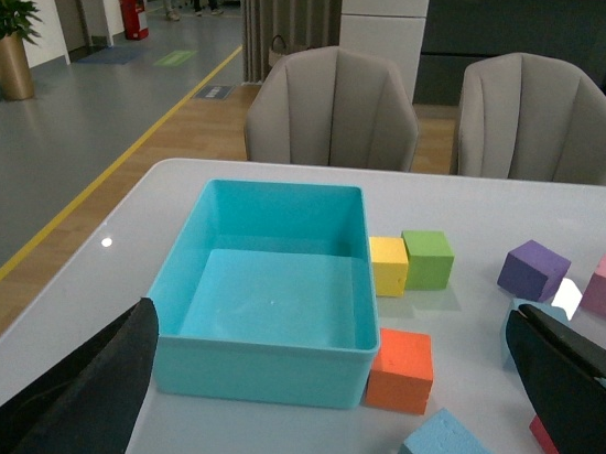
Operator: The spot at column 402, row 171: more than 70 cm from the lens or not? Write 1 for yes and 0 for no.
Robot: 1
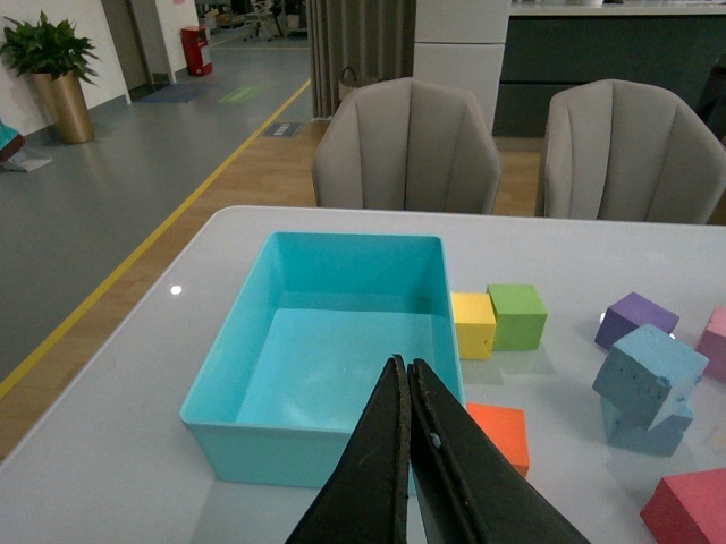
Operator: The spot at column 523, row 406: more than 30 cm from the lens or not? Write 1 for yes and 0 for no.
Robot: 1
